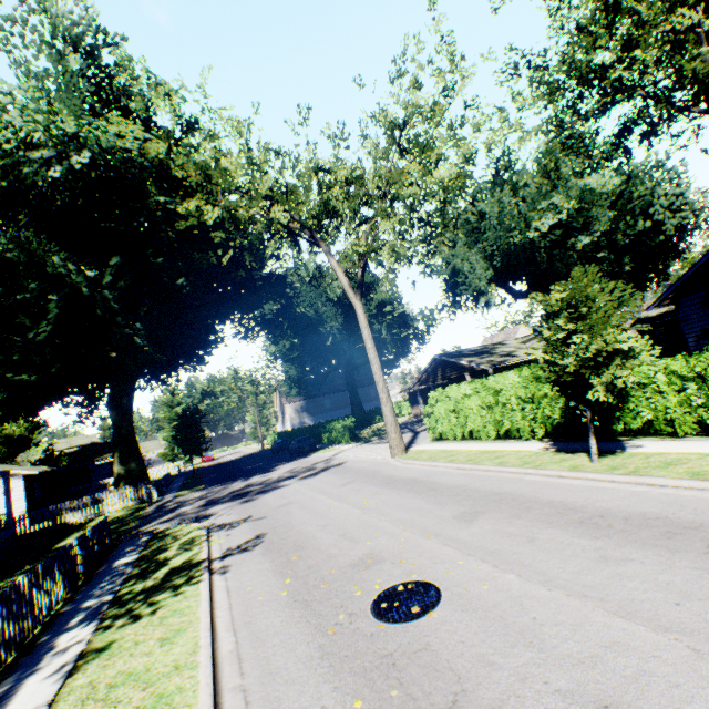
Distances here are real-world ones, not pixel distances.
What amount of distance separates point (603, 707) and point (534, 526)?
13.2 ft

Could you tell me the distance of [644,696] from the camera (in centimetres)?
314

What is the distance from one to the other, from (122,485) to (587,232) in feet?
142

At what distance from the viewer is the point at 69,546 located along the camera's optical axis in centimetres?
1025

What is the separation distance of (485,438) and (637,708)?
14.5m

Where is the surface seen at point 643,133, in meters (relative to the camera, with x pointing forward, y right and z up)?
(13.09, 10.66, 8.16)

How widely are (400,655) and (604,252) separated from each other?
34.6m

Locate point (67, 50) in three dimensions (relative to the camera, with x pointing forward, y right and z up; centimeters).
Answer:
(1969, -1597, 1689)

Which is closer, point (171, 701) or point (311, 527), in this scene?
point (171, 701)

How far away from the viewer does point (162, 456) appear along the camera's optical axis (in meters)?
62.8

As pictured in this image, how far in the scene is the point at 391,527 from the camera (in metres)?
8.80

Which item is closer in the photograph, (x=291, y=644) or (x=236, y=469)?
(x=291, y=644)

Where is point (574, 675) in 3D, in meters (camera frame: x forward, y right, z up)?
(3.52, 2.18, -3.19)

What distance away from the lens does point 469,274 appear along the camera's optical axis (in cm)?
3791

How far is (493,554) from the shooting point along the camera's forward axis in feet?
20.6

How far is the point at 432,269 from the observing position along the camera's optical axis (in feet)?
160

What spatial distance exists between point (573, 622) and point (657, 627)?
2.66 ft

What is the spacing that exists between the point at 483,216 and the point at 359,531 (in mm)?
35410

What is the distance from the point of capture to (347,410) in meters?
69.4

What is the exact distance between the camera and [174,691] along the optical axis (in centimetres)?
460

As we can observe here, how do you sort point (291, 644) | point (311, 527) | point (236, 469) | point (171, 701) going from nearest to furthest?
point (171, 701) → point (291, 644) → point (311, 527) → point (236, 469)

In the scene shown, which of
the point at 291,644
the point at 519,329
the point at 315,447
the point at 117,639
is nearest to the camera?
the point at 291,644

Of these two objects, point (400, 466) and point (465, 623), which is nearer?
point (465, 623)
